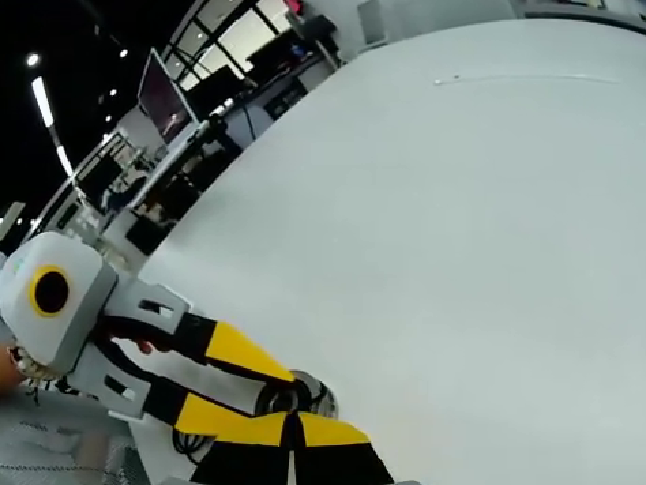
far object the point at column 436, row 413 vs the point at column 179, row 180 - the point at column 179, row 180
depth to the point at column 312, row 320 - 0.182 metres
depth of the point at column 470, row 378 - 0.108 metres
estimated depth of the point at column 318, row 443 - 0.072 metres
